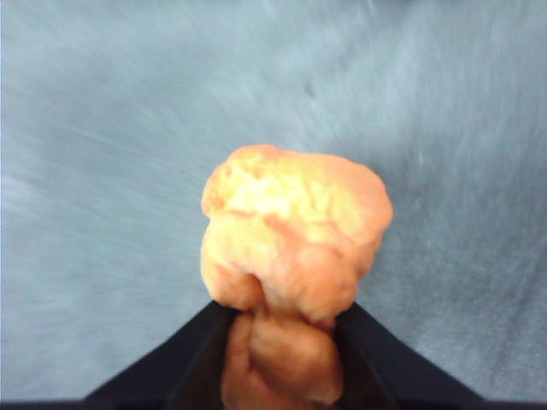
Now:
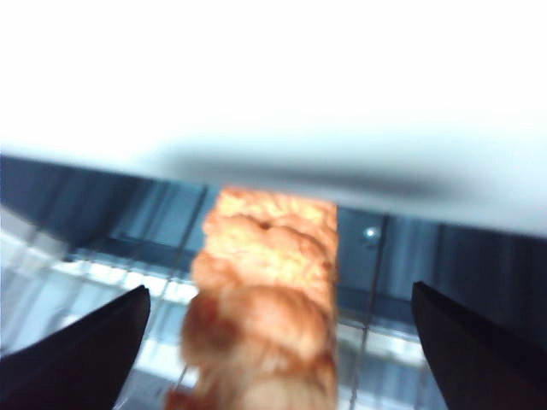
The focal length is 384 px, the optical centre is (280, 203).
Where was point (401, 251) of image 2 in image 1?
out of view
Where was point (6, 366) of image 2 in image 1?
on the gripper
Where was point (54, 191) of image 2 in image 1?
out of view
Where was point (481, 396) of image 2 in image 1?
on the gripper
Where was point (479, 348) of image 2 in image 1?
on the gripper
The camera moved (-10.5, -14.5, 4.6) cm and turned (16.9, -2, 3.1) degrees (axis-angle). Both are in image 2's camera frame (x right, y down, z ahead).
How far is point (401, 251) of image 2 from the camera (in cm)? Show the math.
Match in image 1: out of view, so can't triangulate
Depth by eye ≈ 23.0 cm
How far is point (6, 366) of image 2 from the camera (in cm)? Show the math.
Match in image 1: it moves with the camera, so can't triangulate
Depth by eye ≈ 7.7 cm
